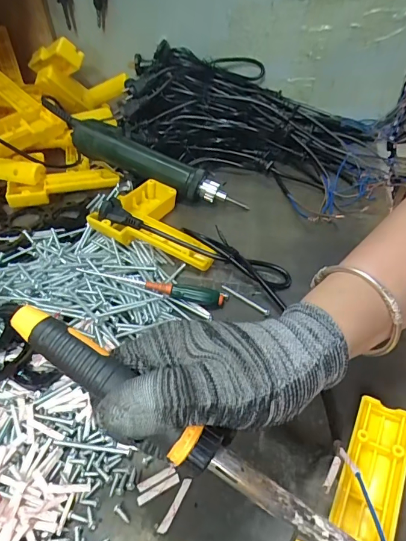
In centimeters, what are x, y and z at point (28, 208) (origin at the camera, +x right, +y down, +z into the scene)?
(-23.1, -8.2, 51.7)

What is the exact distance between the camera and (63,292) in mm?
381

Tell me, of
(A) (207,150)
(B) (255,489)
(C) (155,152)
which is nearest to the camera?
(B) (255,489)

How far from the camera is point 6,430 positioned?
0.285 metres

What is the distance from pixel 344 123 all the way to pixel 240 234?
1.049ft

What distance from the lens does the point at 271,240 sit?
1.498 ft

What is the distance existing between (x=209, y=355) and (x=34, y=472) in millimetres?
172

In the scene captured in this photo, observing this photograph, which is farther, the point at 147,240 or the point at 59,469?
the point at 147,240

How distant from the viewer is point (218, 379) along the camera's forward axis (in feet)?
0.568

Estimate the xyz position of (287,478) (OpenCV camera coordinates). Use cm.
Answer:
(5.8, 14.3, 26.7)

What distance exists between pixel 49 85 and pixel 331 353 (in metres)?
0.659

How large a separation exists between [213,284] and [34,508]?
0.240 metres

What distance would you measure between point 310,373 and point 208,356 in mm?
56

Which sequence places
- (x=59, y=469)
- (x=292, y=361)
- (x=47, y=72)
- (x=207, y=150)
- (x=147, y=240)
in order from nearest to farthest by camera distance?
(x=292, y=361), (x=59, y=469), (x=147, y=240), (x=207, y=150), (x=47, y=72)

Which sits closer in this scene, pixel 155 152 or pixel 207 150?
pixel 155 152

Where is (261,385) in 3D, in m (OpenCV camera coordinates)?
(0.027, 0.054, 0.182)

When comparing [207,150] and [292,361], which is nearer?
[292,361]

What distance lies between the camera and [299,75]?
66.1 cm

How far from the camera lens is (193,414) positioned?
0.544 feet

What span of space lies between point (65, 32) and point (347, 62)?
1.565ft

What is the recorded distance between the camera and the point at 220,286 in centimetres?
40.1

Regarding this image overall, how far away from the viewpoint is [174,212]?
51.3 centimetres

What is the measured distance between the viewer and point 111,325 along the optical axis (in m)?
0.362
